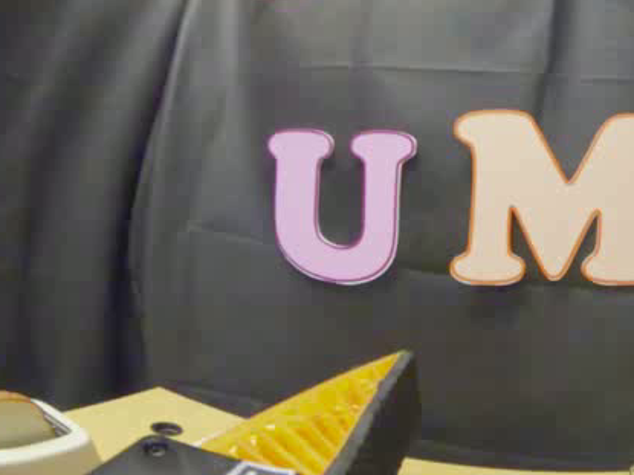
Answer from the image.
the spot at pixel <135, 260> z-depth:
1.043 m
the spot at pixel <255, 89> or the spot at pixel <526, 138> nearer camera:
the spot at pixel <526, 138>
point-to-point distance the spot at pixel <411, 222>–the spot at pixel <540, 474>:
0.499 m
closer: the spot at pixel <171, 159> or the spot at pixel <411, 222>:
the spot at pixel <411, 222>
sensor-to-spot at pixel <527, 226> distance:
0.700 m
